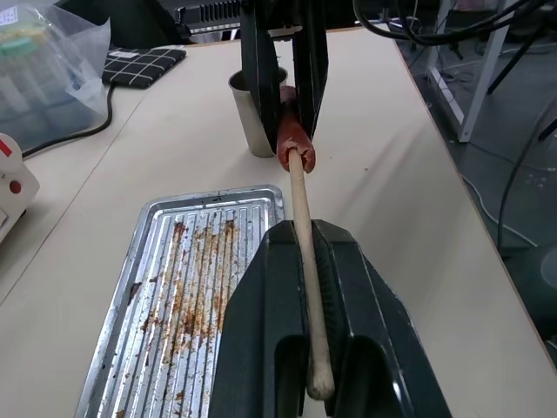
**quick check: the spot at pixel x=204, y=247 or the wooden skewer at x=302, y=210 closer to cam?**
Looks like the wooden skewer at x=302, y=210.

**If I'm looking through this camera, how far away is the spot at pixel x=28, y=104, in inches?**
Maybe 18.0 in.

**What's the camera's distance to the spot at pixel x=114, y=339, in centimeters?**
About 24.5 cm.

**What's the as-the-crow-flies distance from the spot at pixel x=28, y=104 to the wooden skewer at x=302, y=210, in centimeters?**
That's roughly 51.6 cm.

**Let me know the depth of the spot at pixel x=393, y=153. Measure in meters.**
0.364 m or so.

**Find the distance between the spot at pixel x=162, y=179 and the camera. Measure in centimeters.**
Depth: 38.6 cm.

